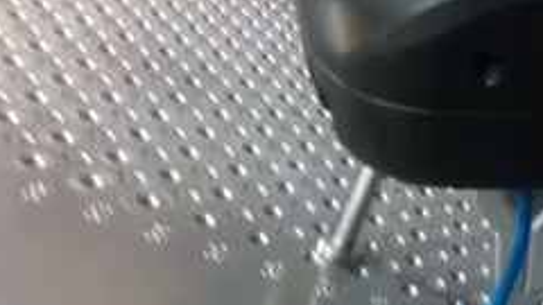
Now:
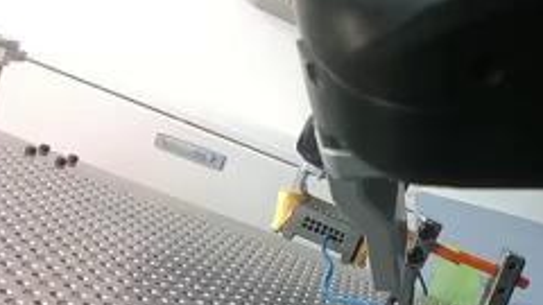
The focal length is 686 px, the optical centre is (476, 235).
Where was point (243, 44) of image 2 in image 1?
out of view
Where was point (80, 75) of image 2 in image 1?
out of view
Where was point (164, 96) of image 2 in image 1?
out of view
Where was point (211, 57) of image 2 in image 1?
out of view
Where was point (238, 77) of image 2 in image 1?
out of view
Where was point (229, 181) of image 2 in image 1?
out of view
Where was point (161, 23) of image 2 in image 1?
out of view
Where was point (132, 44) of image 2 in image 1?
out of view
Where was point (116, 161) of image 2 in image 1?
out of view
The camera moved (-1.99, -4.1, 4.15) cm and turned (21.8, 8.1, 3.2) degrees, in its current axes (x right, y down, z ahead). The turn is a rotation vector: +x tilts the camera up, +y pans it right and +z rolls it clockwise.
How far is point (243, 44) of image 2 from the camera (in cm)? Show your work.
Match in image 1: out of view, so can't triangulate
Estimated depth ≈ 128.4 cm
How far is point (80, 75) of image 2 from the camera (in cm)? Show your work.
Match in image 1: out of view, so can't triangulate
Estimated depth ≈ 120.9 cm
